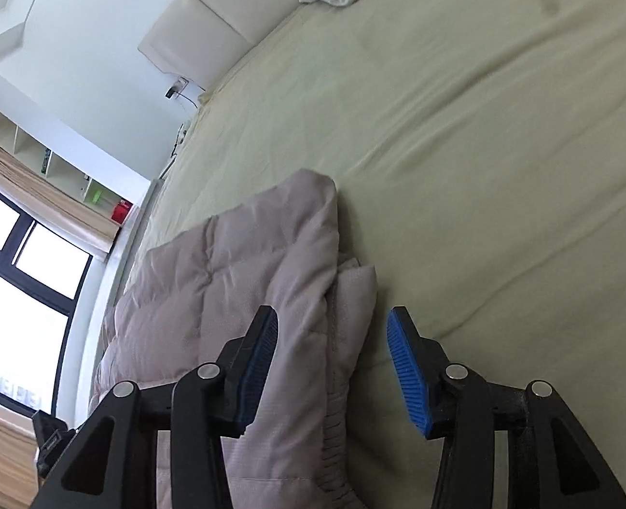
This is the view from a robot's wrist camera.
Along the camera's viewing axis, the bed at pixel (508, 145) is 15.9 cm out.
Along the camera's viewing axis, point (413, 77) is 27.1 cm out.
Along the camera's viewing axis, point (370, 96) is 30.6 cm out.
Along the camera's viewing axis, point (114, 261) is 163.7 cm out.
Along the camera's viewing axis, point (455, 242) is 16.3 cm out.
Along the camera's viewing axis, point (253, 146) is 49.6 cm out.
